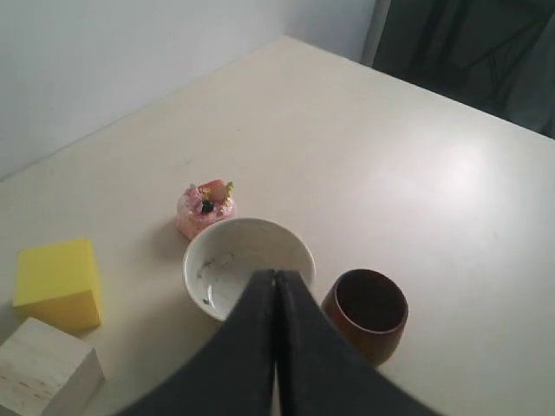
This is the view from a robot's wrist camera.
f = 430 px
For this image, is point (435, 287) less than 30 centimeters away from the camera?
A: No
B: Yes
A: No
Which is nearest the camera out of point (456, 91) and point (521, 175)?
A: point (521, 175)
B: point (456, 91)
A: point (521, 175)
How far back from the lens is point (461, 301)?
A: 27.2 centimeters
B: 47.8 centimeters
B: 47.8 centimeters
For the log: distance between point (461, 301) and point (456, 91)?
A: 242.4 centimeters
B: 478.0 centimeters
A: 242.4 centimeters
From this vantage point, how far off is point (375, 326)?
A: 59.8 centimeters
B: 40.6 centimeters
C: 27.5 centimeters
B: 40.6 centimeters
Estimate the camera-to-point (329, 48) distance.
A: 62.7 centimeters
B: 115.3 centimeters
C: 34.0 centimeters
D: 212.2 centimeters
B: 115.3 centimeters
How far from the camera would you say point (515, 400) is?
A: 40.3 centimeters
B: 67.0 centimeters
A: 40.3 centimeters
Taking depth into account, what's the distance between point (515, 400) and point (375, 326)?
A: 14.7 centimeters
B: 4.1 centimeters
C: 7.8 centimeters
A: 14.7 centimeters
